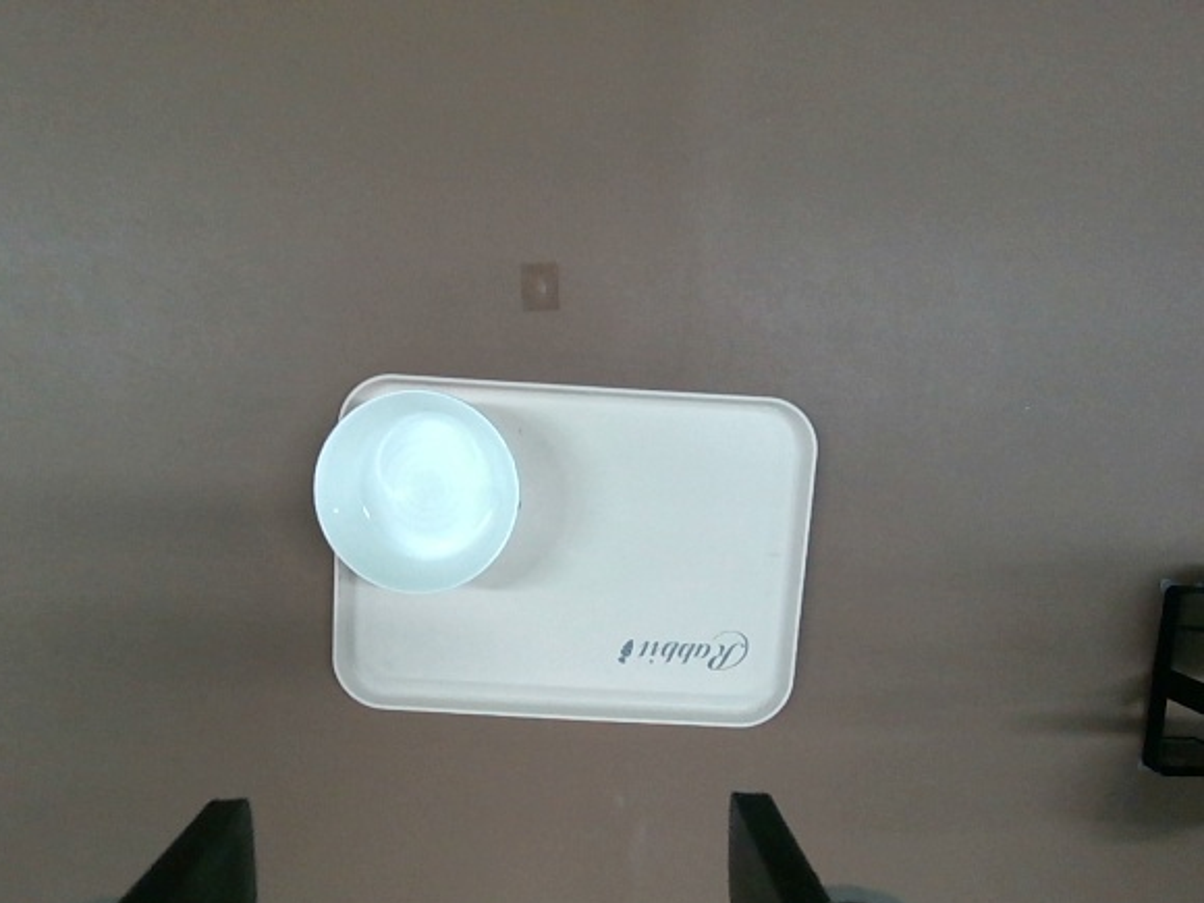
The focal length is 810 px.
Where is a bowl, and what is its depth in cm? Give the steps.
Pixel: (418, 488)
Edge pixels: (314, 491), (517, 491)
Size in pixels = 517 - 314 = 203 px
Actual size: about 11.9 cm
Distance from the camera = focal length * actual size / size in pixels = 810 * 11.9 / 203 = 47.5 cm
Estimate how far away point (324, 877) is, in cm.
55.8
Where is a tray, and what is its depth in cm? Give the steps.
Pixel: (638, 600)
Edge pixels: (563, 717), (582, 387)
Size in pixels = sqrt((582 - 563)^2 + (717 - 387)^2) = 331 px
Actual size: about 22.0 cm
Distance from the camera = focal length * actual size / size in pixels = 810 * 22.0 / 331 = 53.8 cm
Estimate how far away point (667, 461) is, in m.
0.523
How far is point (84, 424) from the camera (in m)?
0.516
